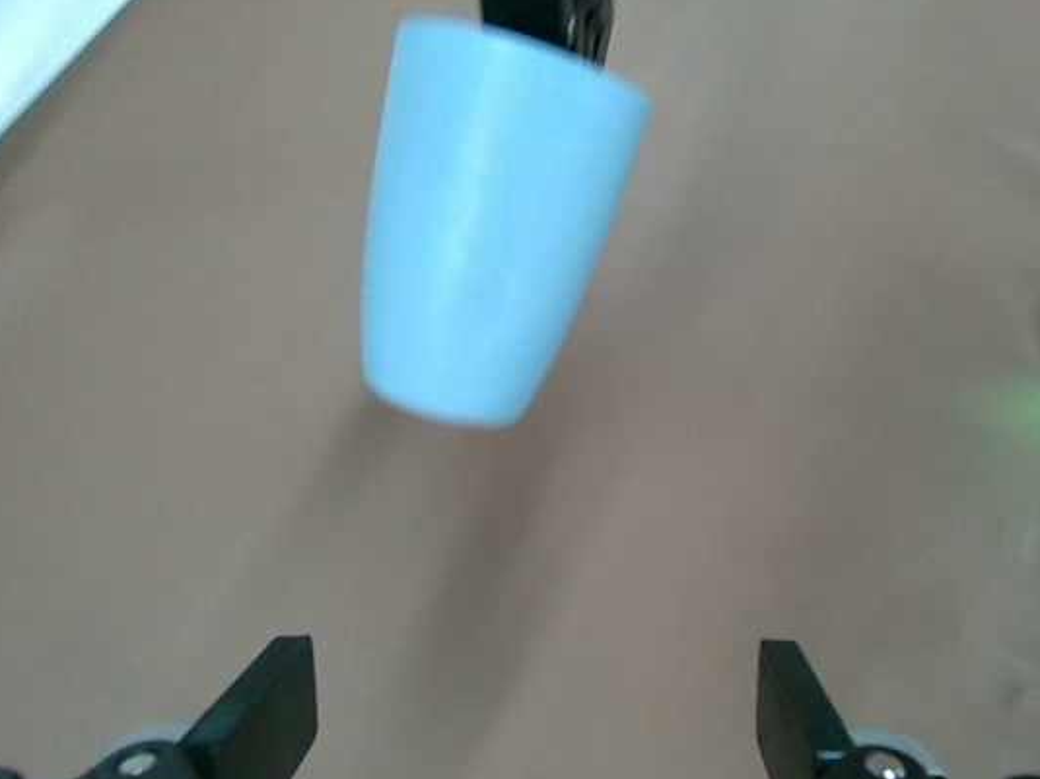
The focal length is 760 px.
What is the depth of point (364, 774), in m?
0.592
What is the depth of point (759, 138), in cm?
75.9
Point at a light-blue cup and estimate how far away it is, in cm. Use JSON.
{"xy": [510, 138], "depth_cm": 21.7}
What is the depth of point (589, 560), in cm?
65.2
